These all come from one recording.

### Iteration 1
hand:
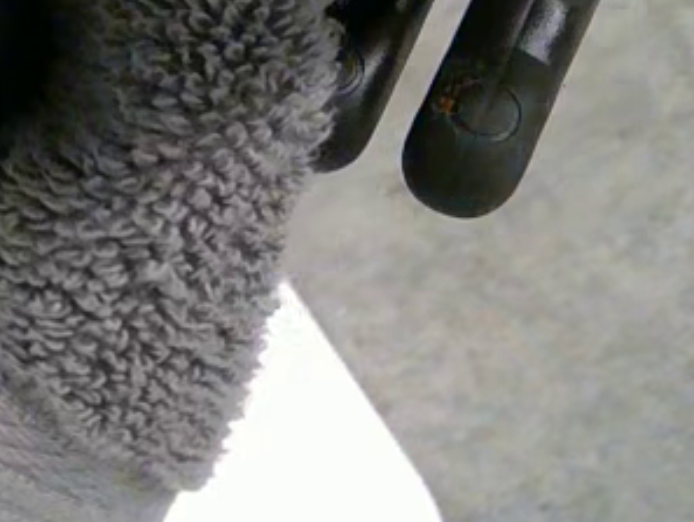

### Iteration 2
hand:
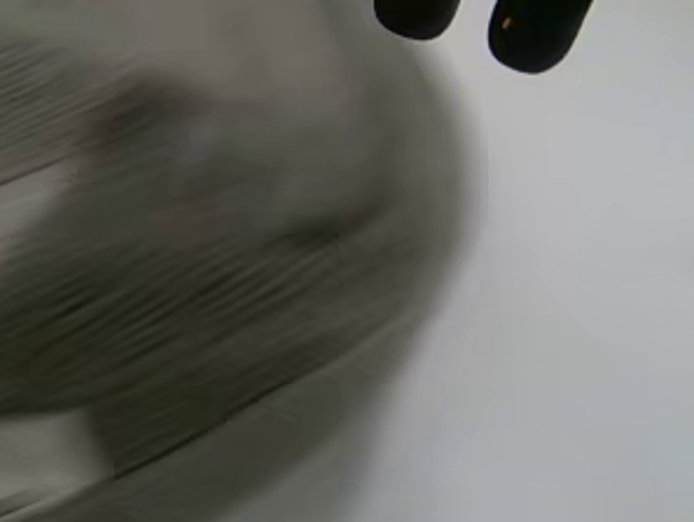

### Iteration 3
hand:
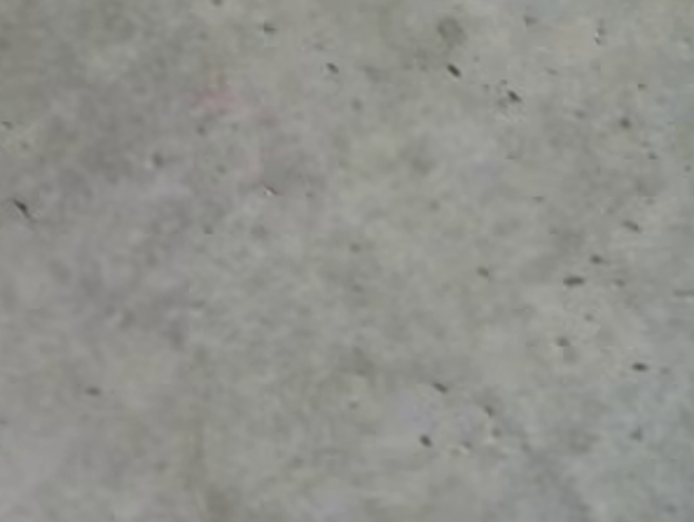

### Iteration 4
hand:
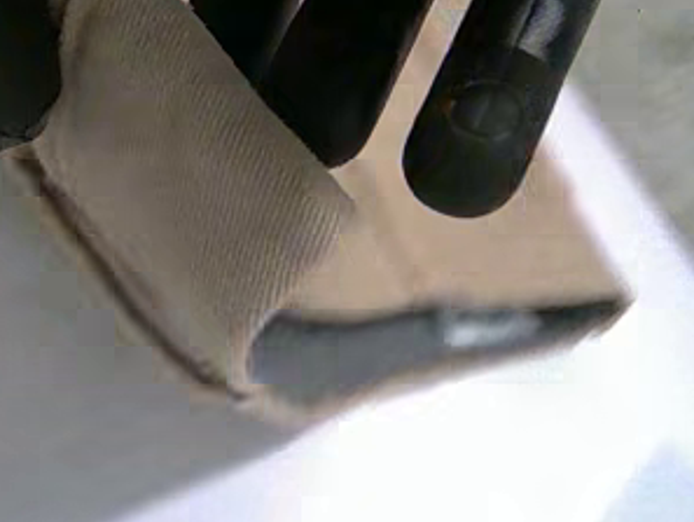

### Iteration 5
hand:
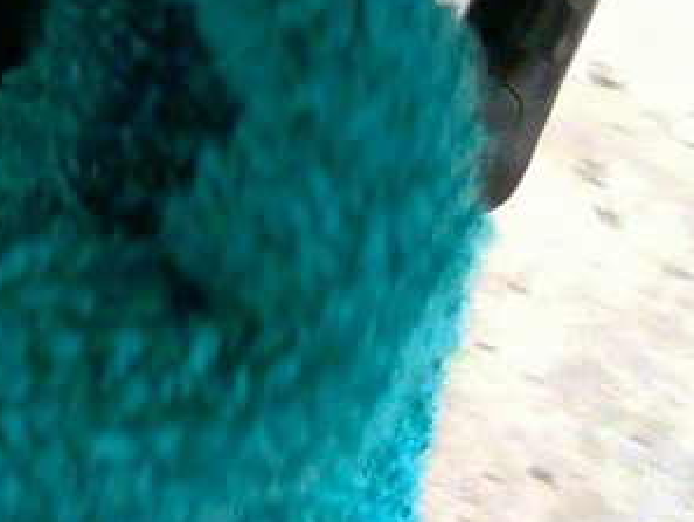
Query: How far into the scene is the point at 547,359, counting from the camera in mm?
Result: 505
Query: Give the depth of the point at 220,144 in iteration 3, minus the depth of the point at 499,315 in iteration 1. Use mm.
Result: -195
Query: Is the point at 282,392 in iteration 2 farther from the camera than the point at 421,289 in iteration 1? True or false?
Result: false
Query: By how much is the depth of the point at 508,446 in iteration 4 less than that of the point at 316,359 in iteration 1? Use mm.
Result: 314
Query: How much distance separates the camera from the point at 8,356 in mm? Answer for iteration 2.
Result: 209
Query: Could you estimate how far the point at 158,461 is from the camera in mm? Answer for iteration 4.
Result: 222
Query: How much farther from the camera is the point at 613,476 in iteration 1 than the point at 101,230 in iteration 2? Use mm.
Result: 455
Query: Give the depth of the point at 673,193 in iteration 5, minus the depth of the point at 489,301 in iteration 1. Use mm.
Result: -137
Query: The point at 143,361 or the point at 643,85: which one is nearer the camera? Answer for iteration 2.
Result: point at 143,361
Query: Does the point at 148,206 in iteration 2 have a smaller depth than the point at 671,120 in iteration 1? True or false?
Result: true
